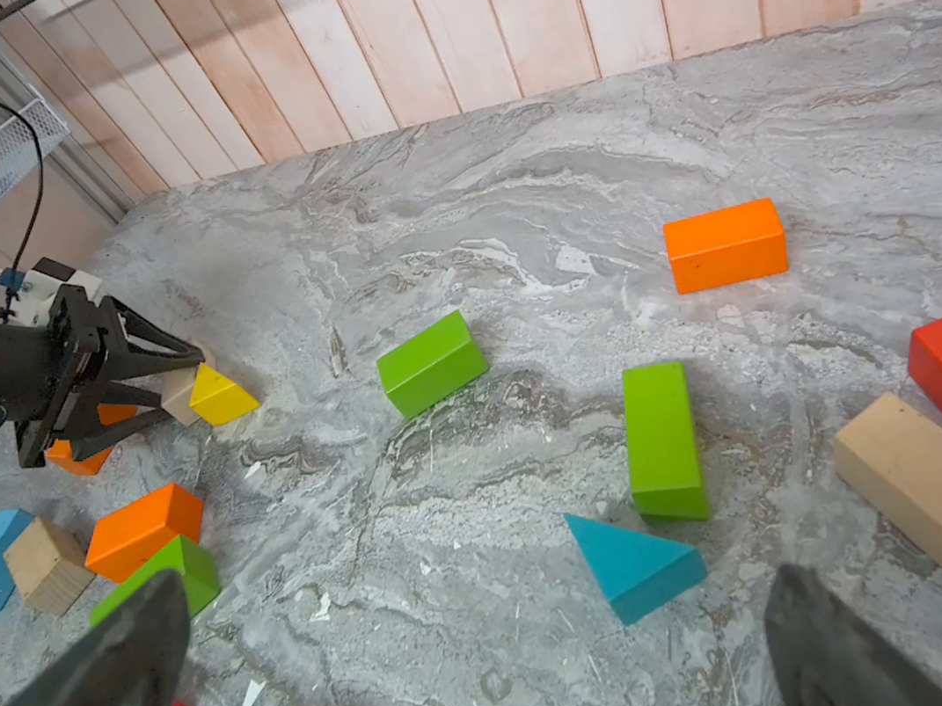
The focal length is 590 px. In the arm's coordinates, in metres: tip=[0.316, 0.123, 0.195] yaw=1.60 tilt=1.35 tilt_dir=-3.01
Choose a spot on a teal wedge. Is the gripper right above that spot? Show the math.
Teal wedge: pixel (636, 567)
Spot straight below the gripper: below the image
Offset right in the image ~ -0.001 m
Offset up in the image ~ 0.067 m
Image right, in the arm's axes = (cos(yaw), sin(yaw)) = (cos(1.60), sin(1.60)) = (-0.029, 1.000)
Image up, in the arm's axes = (-sin(yaw), cos(yaw)) = (-1.000, -0.029)
Move = offset right * image right + offset up * image up = -0.001 * (-0.029, 1.000) + 0.067 * (-1.000, -0.029) = (-0.067, -0.003) m
Goal = tip + move = (0.316, 0.123) + (-0.067, -0.003) = (0.249, 0.120) m
Distance to move = sqrt((-0.067)**2 + (-0.003)**2) = 0.067 m
Lined up (within 0.02 m)? 0.067 >= 0.02, so no
